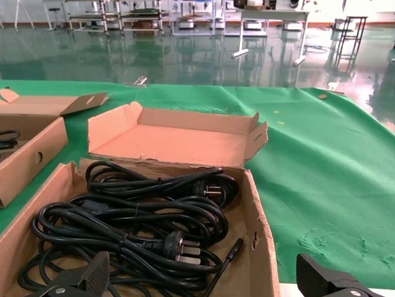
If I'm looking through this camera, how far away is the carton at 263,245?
23 centimeters
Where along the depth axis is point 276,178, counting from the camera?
38 centimeters
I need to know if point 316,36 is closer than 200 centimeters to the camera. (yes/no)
no
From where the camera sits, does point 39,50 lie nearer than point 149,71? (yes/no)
no
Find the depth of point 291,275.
26 centimeters
